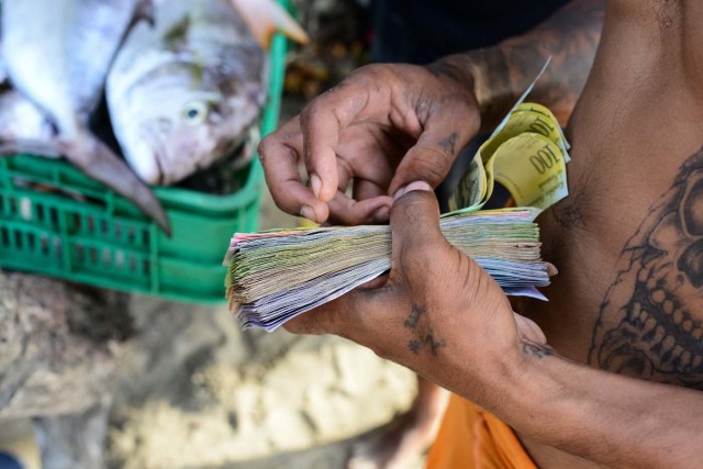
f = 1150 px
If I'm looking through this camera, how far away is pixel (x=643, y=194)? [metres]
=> About 0.534 metres
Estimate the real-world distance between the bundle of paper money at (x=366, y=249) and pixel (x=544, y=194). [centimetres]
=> About 12.3 centimetres
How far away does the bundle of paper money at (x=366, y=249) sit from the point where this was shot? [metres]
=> About 0.508 metres
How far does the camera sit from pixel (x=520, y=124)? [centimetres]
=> About 58.1 centimetres
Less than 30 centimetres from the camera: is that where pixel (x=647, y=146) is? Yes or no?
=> No
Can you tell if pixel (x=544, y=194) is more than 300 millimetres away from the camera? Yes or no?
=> Yes
